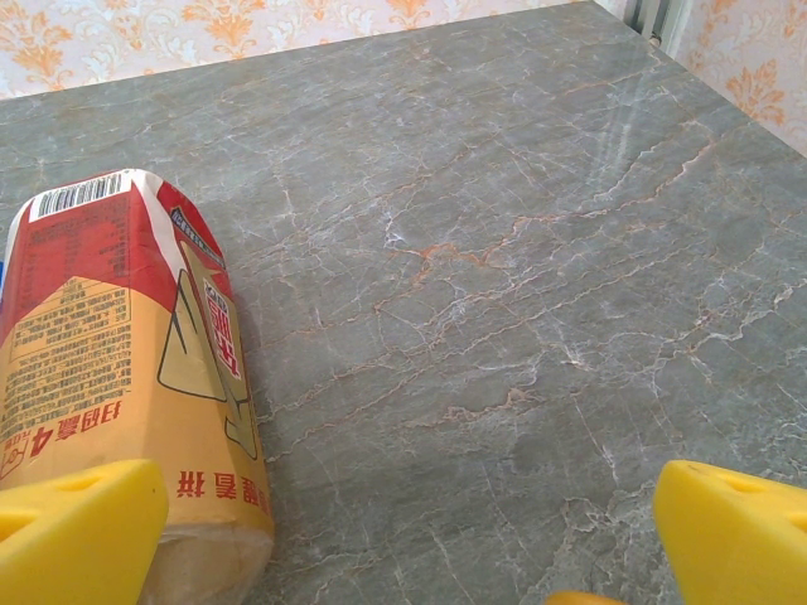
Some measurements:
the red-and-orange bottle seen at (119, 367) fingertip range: 0.080 m
